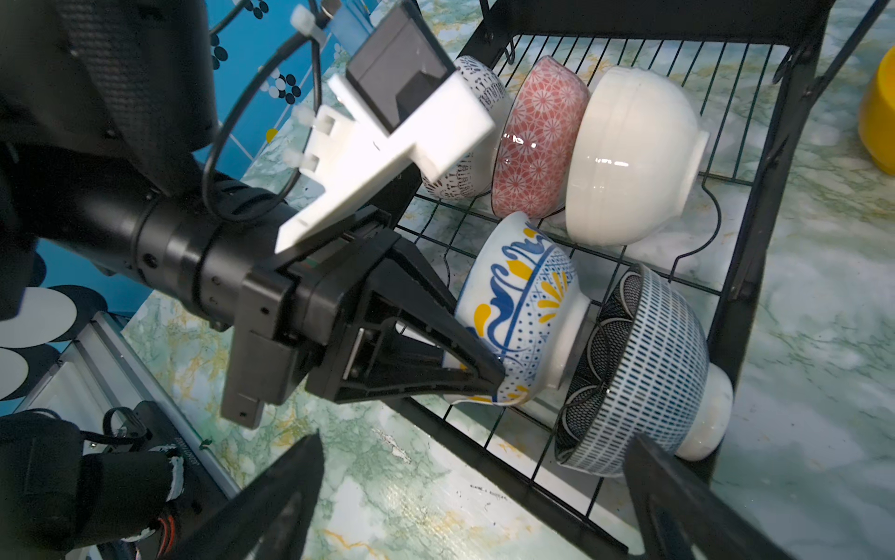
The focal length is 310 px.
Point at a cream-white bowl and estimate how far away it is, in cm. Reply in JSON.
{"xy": [634, 154], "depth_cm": 18.3}
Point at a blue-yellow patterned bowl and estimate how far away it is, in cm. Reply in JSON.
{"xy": [522, 300], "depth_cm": 15.4}
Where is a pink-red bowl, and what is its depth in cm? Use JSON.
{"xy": [537, 141], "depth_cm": 20.6}
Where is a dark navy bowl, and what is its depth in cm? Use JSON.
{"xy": [643, 369], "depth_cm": 13.5}
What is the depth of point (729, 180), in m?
0.251
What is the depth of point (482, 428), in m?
0.243
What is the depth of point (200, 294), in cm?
13.3
